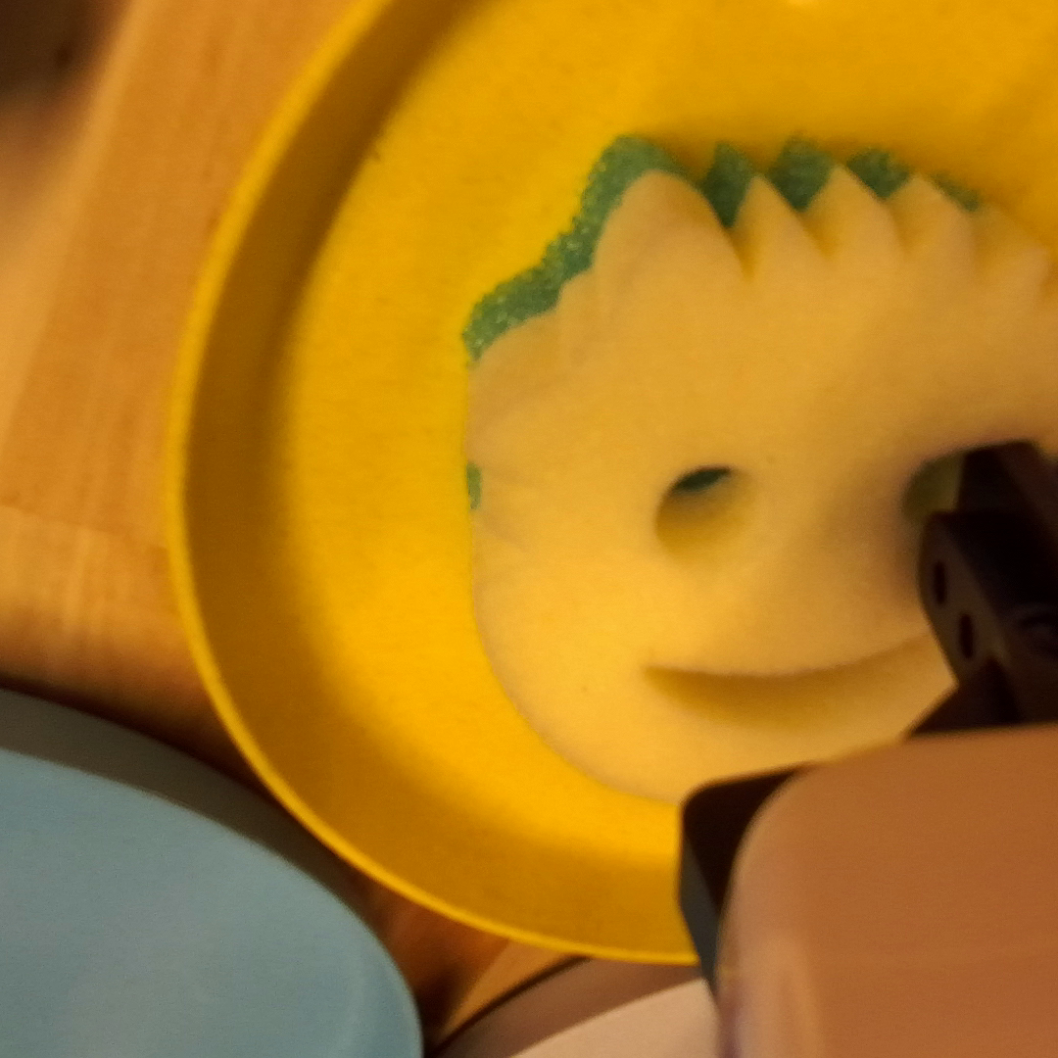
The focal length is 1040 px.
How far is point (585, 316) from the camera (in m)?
0.136
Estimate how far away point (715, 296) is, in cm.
13.3
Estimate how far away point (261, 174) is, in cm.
12.0
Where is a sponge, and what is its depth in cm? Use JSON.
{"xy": [788, 328], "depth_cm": 13.6}
